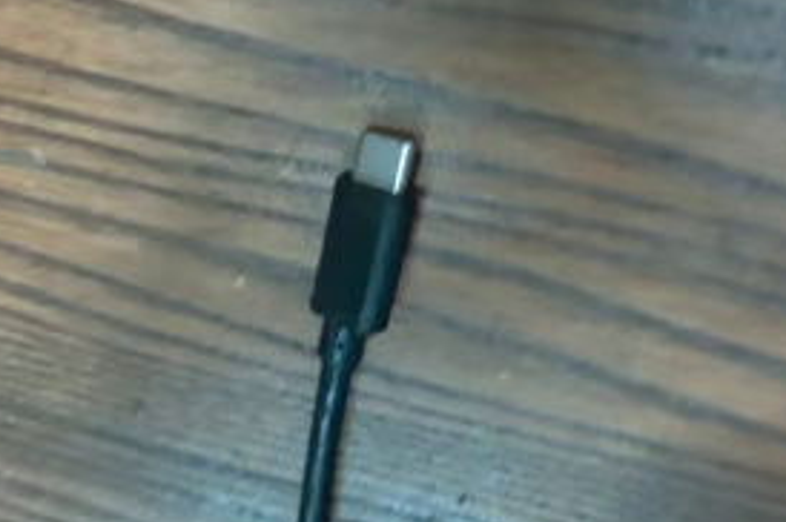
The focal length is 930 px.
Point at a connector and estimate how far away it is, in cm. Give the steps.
Position in the image: (374, 196)
Edge pixels: (347, 327), (389, 133)
Size in pixels = sqrt((389 - 347)^2 + (327 - 133)^2) = 198 px
Physical size: about 2.8 cm
Depth = focal length * physical size / size in pixels = 930 * 2.8 / 198 = 13.2 cm
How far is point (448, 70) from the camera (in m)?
0.13
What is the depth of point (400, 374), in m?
0.14
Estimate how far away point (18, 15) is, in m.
0.14
